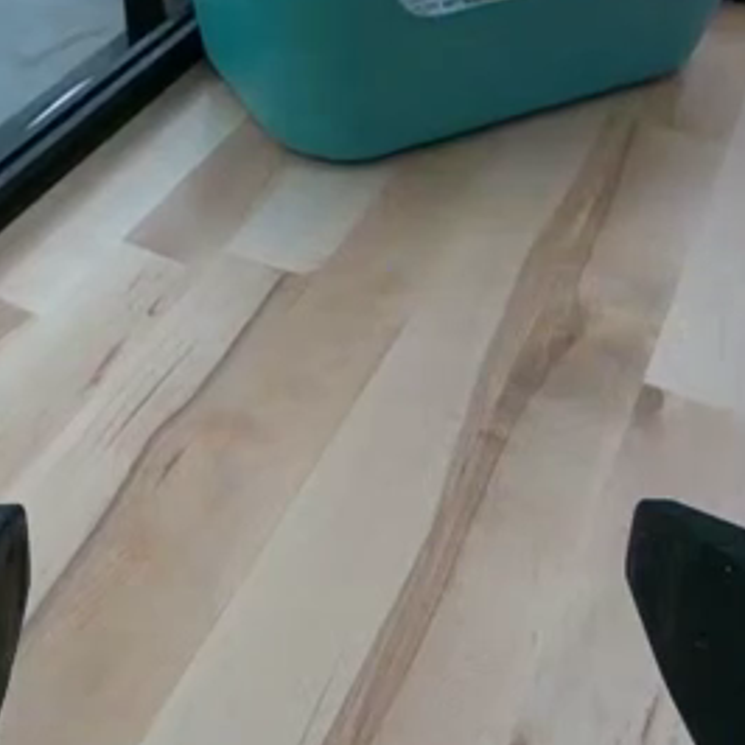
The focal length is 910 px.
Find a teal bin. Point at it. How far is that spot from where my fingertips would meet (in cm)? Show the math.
Where the fingertips would meet: at (332, 540), depth: about 11.0 cm
Teal bin: at (368, 79), depth: about 38.3 cm
Forward = object depth - fingertip depth = 38.3 - 11.0 = 27.3 cm
Right of the fingertips: about 4.0 cm
Down from the fingertips: about -14.6 cm
Straight-line distance = sqrt(forward^2 + right^2 + down^2) = sqrt(27.3^2 + 4.0^2 + (-14.6)^2) = 31.2 cm
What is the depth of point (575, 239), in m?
0.383
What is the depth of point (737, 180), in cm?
40.6
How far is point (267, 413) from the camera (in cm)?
32.7
